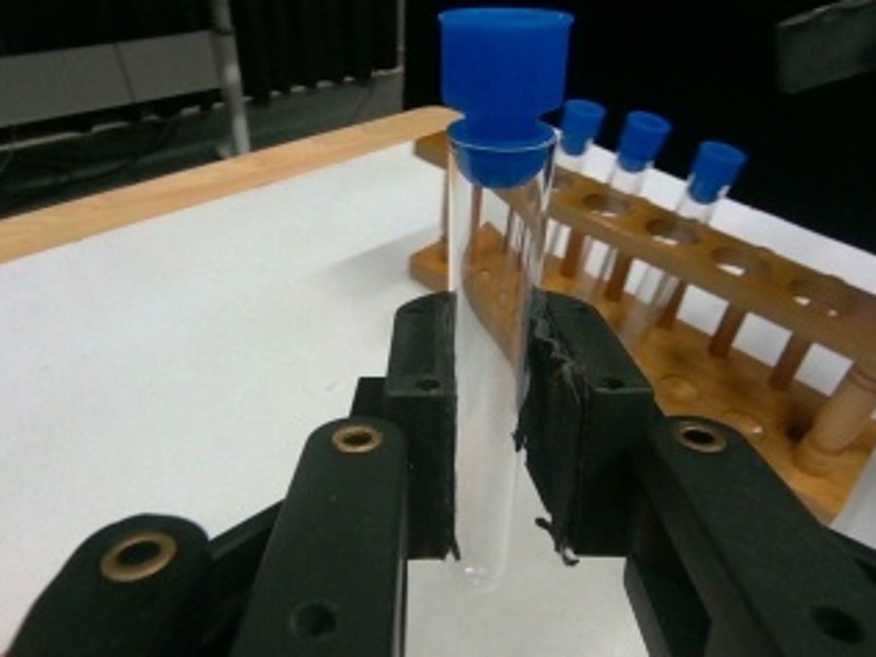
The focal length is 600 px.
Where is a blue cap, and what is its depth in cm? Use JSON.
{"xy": [644, 126], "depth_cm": 23.3}
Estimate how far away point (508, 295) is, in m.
0.077
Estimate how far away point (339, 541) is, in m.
0.056
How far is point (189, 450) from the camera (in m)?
0.254
